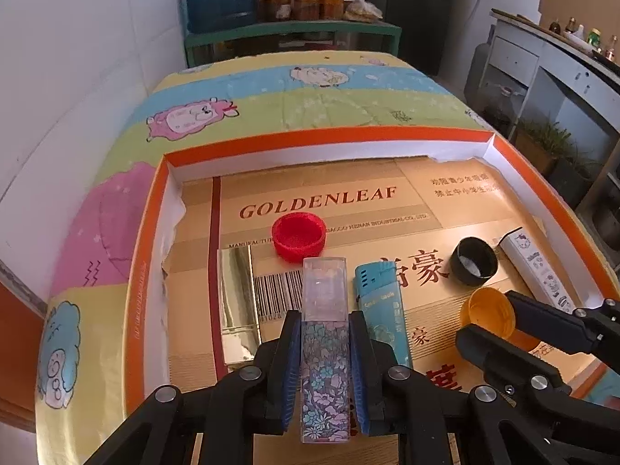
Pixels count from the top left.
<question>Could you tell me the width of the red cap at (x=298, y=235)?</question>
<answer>3 cm</answer>
